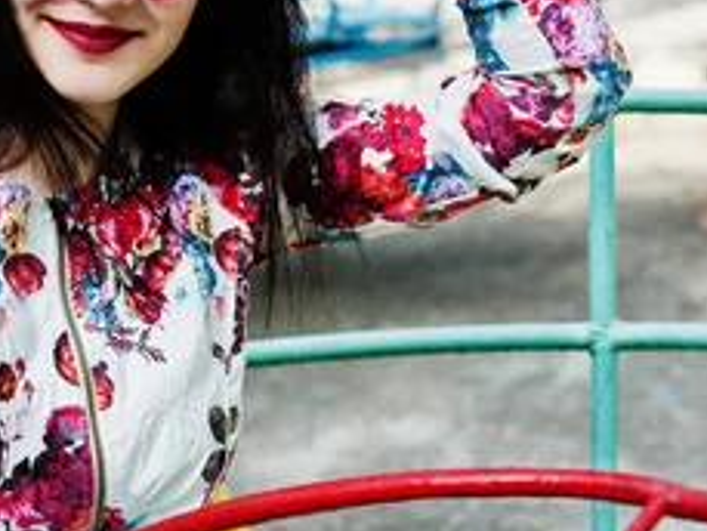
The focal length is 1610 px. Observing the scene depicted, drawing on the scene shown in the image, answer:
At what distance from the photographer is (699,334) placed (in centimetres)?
180

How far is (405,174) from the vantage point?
1474mm

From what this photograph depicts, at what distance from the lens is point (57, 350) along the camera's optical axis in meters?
1.28

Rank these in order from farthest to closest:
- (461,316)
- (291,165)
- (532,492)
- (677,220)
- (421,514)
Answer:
1. (677,220)
2. (461,316)
3. (421,514)
4. (291,165)
5. (532,492)

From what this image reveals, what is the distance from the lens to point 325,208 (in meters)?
1.50

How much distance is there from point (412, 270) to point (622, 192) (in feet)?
4.08

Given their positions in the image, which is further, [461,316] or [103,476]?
[461,316]

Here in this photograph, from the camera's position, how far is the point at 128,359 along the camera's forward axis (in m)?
1.30

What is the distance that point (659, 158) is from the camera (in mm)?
6462

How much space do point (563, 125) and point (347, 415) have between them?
8.46ft

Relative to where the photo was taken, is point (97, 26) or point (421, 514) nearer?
point (97, 26)

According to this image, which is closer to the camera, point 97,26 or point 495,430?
point 97,26

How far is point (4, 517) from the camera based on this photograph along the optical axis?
1.26 metres

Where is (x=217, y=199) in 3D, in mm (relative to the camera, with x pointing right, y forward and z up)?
(-121, 1423, 59)

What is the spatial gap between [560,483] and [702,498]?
98 millimetres

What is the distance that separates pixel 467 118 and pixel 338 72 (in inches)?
252

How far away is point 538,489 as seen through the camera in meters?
1.20

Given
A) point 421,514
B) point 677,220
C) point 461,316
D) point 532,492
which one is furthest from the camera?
point 677,220

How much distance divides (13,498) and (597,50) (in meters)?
0.65

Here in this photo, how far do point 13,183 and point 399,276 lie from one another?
3.74 metres

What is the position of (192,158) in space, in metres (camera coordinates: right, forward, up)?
(-0.14, 1.44, 0.10)

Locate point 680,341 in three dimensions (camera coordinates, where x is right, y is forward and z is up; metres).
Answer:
(0.35, 1.79, -0.08)

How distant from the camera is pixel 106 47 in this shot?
1.28 meters
